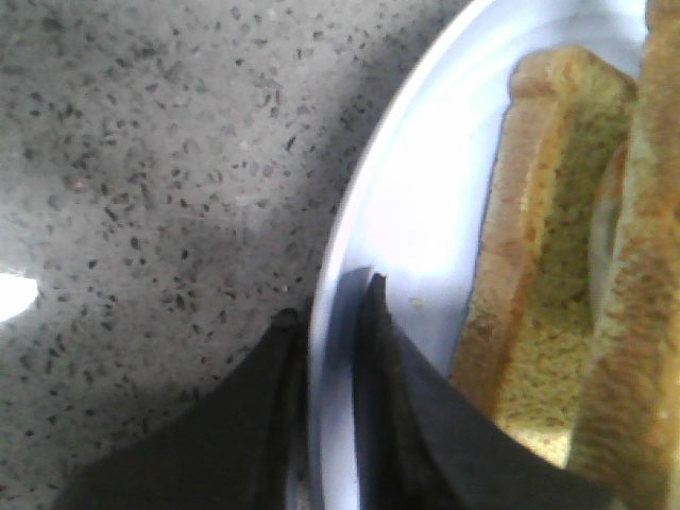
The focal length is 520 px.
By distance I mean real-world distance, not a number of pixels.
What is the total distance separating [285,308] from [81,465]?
5.1 centimetres

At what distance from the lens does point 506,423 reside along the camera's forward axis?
0.12 meters

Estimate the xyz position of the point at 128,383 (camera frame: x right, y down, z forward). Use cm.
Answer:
(-4.6, 3.3, 11.3)

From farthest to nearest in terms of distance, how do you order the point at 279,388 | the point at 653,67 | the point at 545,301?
the point at 545,301 → the point at 653,67 → the point at 279,388

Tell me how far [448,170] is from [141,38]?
0.08 meters

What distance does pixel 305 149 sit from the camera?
126mm

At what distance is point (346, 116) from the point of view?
0.426 ft

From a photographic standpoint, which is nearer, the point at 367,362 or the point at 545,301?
the point at 367,362

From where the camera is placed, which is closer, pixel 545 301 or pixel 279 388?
pixel 279 388

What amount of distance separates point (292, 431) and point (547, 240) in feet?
0.24

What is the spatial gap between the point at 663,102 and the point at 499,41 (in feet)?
0.14

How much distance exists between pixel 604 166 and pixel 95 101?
0.12 meters

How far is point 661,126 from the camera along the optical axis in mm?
100

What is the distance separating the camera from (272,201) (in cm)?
12.3

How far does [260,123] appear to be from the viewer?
0.12m

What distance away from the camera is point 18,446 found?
0.346 feet

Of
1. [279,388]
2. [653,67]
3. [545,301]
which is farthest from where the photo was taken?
[545,301]

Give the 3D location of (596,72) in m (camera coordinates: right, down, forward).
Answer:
(0.062, -0.039, 0.128)

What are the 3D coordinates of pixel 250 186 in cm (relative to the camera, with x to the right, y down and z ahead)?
(-2.1, -1.0, 12.1)

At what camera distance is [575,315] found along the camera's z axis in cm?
13.0

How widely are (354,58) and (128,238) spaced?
6.9 centimetres

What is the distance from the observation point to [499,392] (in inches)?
4.90
